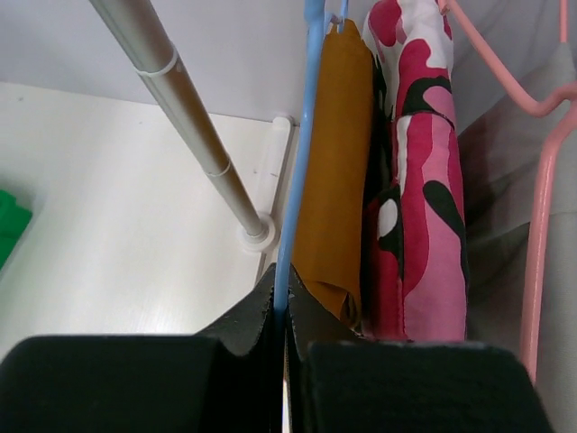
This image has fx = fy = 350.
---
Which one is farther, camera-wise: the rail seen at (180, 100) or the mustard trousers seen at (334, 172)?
The mustard trousers

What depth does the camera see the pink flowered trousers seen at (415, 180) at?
Approx. 21.8 cm

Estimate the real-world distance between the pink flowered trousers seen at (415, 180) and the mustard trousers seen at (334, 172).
Approx. 5.0 cm

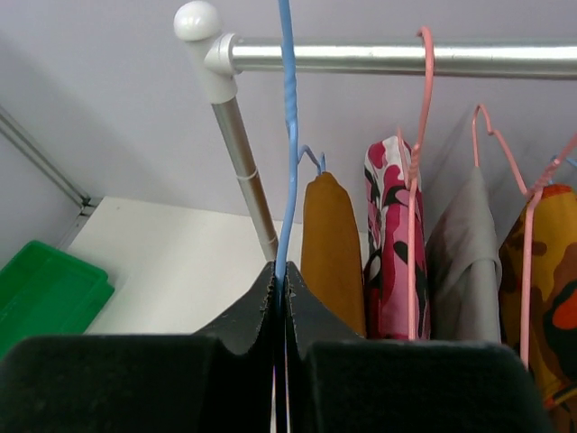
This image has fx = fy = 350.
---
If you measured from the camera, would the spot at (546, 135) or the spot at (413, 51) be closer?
The spot at (413, 51)

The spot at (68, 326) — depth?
Approx. 64.1 cm

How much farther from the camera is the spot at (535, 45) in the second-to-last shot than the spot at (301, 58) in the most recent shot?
7.8 cm

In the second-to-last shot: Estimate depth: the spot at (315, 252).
Approx. 20.5 cm

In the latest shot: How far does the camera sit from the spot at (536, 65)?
Approx. 17.0 cm

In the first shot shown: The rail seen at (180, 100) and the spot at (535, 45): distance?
Approx. 29.0 cm

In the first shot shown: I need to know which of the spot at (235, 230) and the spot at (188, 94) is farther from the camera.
The spot at (235, 230)

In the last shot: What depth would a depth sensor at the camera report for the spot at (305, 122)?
Approx. 51.6 cm

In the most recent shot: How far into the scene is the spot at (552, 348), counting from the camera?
Approx. 31.6 cm

